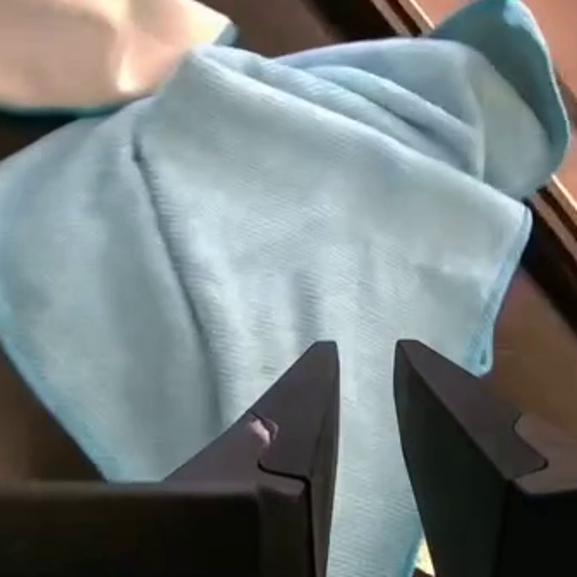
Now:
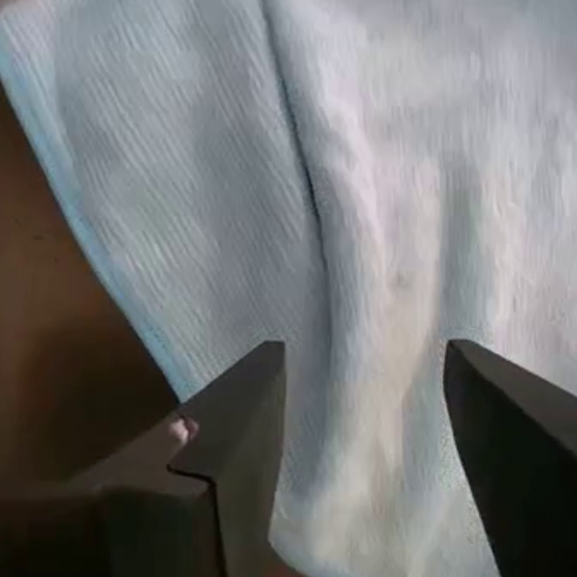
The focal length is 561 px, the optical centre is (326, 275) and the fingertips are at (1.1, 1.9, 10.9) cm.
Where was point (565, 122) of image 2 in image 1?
[374, 241]
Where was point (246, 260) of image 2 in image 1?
[151, 367]
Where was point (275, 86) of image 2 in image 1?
[161, 242]
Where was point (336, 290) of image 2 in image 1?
[219, 382]
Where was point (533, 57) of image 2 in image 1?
[344, 200]
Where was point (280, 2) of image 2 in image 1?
[160, 182]
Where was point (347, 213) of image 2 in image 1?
[222, 324]
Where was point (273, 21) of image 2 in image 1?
[155, 196]
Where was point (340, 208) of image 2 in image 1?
[216, 321]
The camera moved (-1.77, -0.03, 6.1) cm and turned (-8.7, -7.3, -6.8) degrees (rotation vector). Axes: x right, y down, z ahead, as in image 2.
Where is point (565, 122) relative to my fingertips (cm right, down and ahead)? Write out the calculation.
In image 1: (374, 241)
Lens distortion: small
With the camera's turn undone = (374, 241) rotated by (8.7, 7.3, 6.8) degrees = (458, 163)
Disparity in x = 458 - 565 = -107 px
Pixels from centre = 458 - 326 = 132 px
Depth = (focal length × move right - pixels from centre × move ahead) / disparity = (561 × (-1.77) - 132 × 6.1) / (-107) = (-992.97 - 805.2) / (-107) = -1798.17 / (-107) = 16.8 cm
Right of the camera = (x - centre x) × depth / focal length = (565 - 326) × 16.8 / 561 = 7.2 cm
Down from the camera = (y - centre y) × depth / focal length = (122 - 275) × 16.8 / 561 = -4.6 cm
From the fingertips = (right, down, depth) - fingertips = (7.2, -4.6, 16.8) - (1.1, 1.9, 10.9) = (6.1, -6.5, 5.9) cm
If I closed now, would that point be between the fingertips? no
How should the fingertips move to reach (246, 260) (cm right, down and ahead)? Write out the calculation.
In image 1: (151, 367)
Lens distortion: small, but the parallax is too slight for a reliable depth
Depth ≈ 15.6 cm
Right of the camera = (x - centre x) × depth / focal length = (246 - 326) × 15.6 / 561 = -2.2 cm
Down from the camera = (y - centre y) × depth / focal length = (260 - 275) × 15.6 / 561 = -0.4 cm
From the fingertips = (right, down, depth) - fingertips = (-2.2, -0.4, 15.6) - (1.1, 1.9, 10.9) = (-3.3, -2.3, 4.7) cm
If I closed now, would that point be between the fingertips? no
